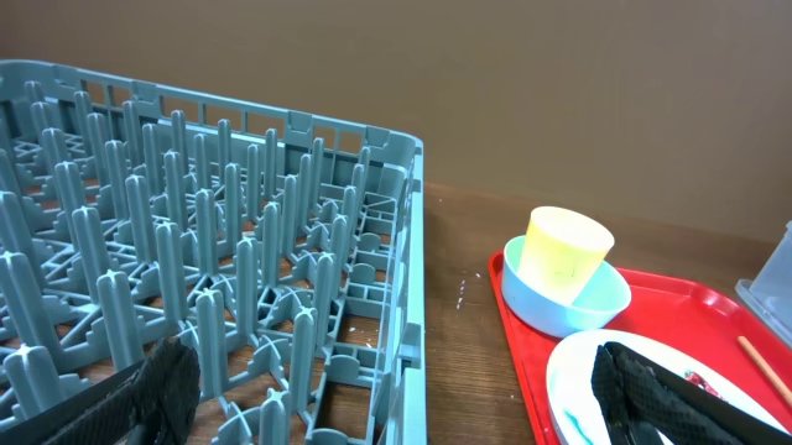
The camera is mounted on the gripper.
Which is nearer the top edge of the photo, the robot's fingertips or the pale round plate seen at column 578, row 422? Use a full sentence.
The robot's fingertips are closer to the top edge than the pale round plate seen at column 578, row 422.
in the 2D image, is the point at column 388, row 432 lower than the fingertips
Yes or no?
Yes.
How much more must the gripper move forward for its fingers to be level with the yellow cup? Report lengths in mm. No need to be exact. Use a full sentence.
Ignoring sideways offset, the yellow cup is ahead of the fingertips along the tool axis by 231 mm.
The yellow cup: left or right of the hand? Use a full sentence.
Compared with the jaws, the yellow cup is off to the right.
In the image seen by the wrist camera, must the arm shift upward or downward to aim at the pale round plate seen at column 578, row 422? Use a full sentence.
Seen from the hand camera, aiming at the pale round plate calls for a shift down.
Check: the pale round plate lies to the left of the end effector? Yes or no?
no
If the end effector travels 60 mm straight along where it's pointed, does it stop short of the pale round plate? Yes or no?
yes
